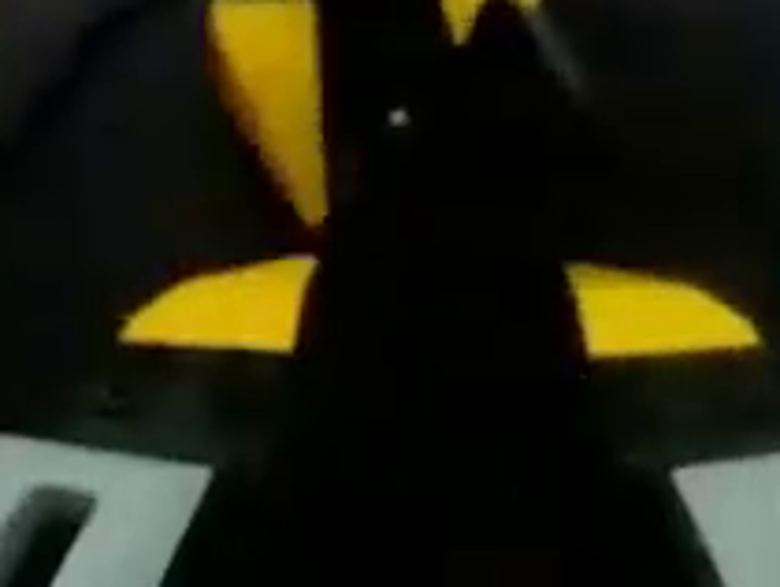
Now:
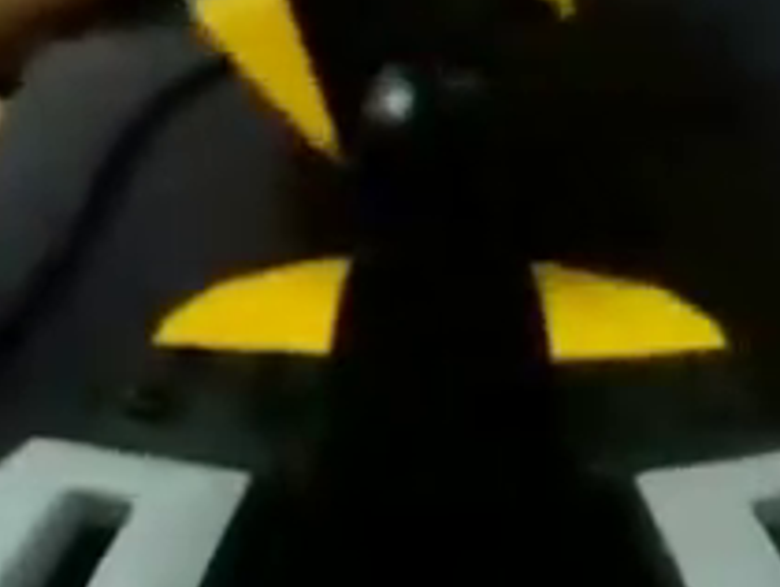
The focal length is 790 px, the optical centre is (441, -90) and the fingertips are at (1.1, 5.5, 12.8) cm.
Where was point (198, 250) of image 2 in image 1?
[132, 199]
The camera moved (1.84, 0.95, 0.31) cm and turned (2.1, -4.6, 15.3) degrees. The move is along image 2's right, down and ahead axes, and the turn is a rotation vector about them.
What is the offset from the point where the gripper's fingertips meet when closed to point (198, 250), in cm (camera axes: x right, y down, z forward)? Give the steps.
Same point in image 1: (132, 199)
Lens distortion: large, but it has little effect on this depth
Without the rotation = (132, 199) rotated by (-2.1, 4.6, -15.3) degrees = (287, 288)
Parallax in x = 287 − 198 = 89 px
Pixels from centre = 287 − 441 = -154 px
Depth = (focal length × move right − pixels from centre × move ahead) ÷ parallax = (790 × 1.84 − (-154) × 0.31) ÷ 89 = (1453.6 − (-47.74)) ÷ 89 = 1501.34 ÷ 89 = 16.9 cm
Right of the camera ≈ -5.8 cm
Down from the camera ≈ 8.1 cm
Offset = (right, down, depth) − fingertips = (-5.8, 8.1, 16.9) − (1.1, 5.5, 12.8) = (-6.9, 2.6, 4.1) cm
Between the fingers? no
